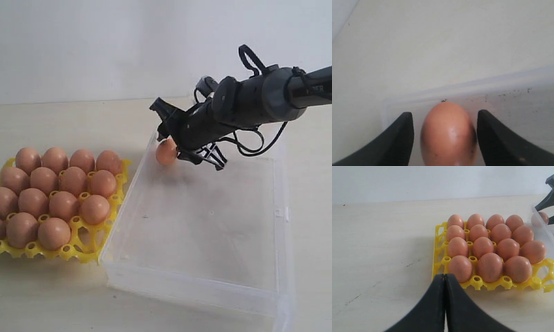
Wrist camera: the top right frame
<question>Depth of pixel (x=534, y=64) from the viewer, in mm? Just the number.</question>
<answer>121</answer>
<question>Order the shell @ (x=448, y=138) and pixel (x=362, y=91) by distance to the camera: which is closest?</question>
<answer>shell @ (x=448, y=138)</answer>
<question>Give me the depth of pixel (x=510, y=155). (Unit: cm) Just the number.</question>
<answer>6.7</answer>
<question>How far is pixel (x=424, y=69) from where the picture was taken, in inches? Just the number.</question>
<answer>7.4</answer>
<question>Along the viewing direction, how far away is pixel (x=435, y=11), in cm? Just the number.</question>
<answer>17.9</answer>
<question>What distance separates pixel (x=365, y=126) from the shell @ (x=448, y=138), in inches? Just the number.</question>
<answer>7.9</answer>
